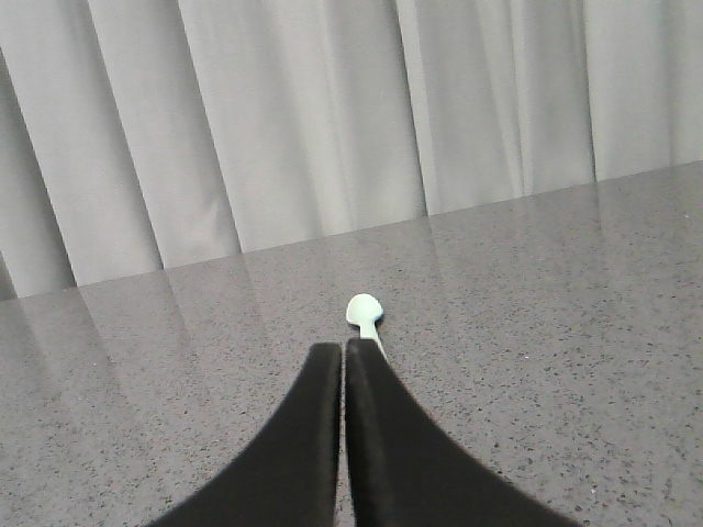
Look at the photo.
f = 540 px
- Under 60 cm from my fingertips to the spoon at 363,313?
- yes
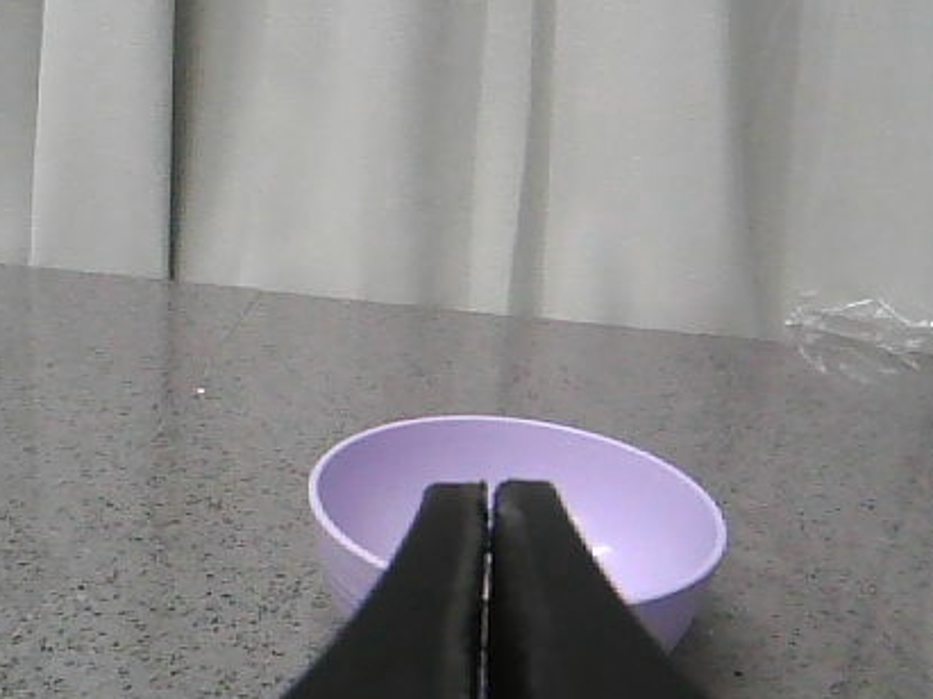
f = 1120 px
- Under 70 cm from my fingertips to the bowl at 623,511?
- yes
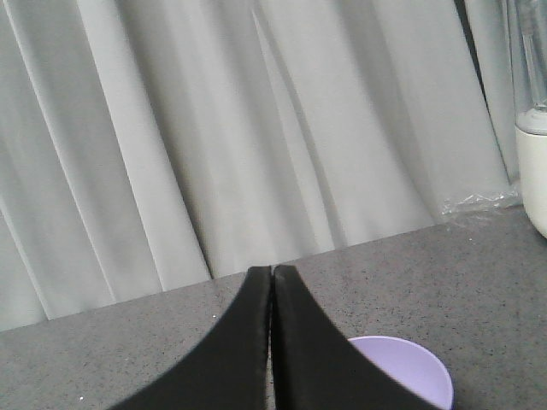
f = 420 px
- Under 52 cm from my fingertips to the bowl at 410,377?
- yes
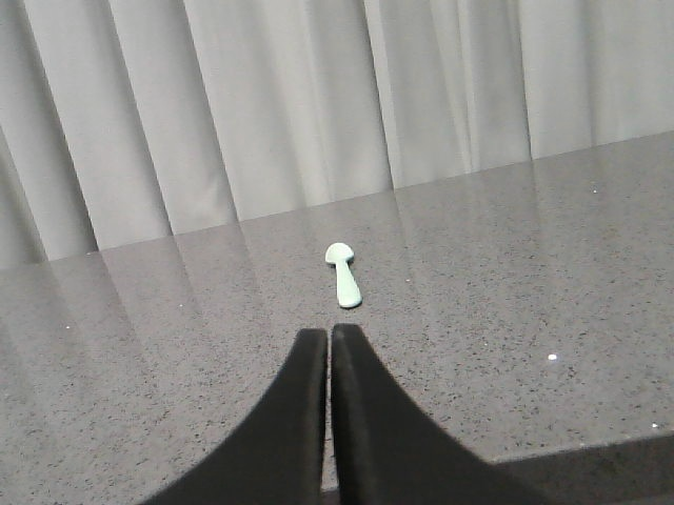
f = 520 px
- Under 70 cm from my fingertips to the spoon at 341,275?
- yes
